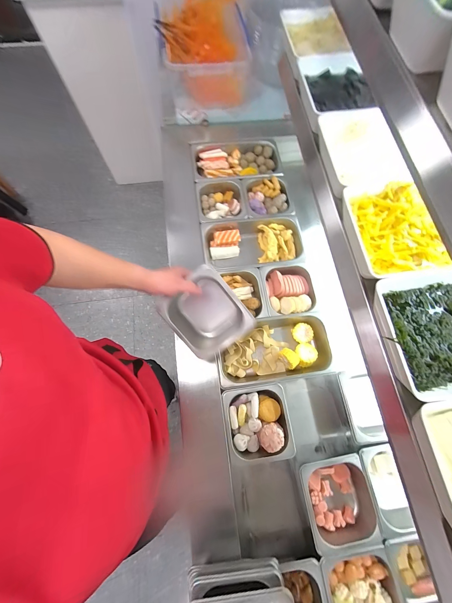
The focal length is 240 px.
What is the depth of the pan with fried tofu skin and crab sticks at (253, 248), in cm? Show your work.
Edge pixels: (203, 249), (301, 238)
Physical size ≈ 33.0 cm
Size in pixels = √((301 − 203)² + (249 − 238)²) = 99 px
Distance = focal length × physical size / size in pixels = 240 × 33.0 / 99 = 80.0 cm
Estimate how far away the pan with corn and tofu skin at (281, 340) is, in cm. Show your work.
Edge pixels: (217, 361), (328, 340)
Physical size ≈ 32.3 cm
Size in pixels = √((328 − 217)² + (361 − 340)²) = 113 px
Distance = focal length × physical size / size in pixels = 240 × 32.3 / 113 = 68.6 cm
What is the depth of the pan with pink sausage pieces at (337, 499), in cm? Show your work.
Edge pixels: (316, 461), (338, 552)
Physical size ≈ 23.2 cm
Size in pixels = √((338 − 316)² + (552 − 461)²) = 94 px
Distance = focal length × physical size / size in pixels = 240 × 23.2 / 94 = 59.2 cm
